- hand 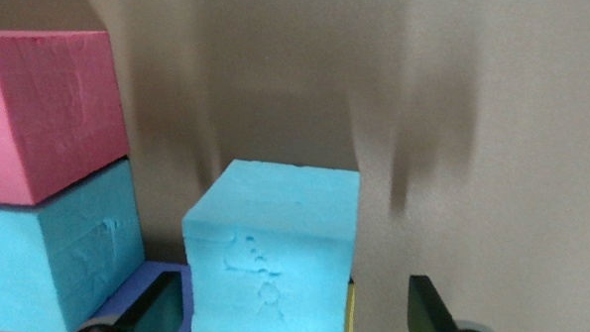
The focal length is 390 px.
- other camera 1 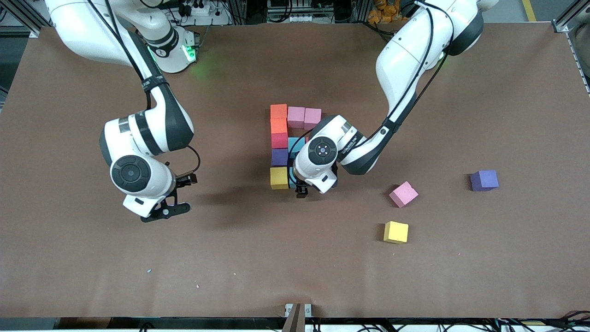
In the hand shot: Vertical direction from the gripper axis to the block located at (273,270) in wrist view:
up
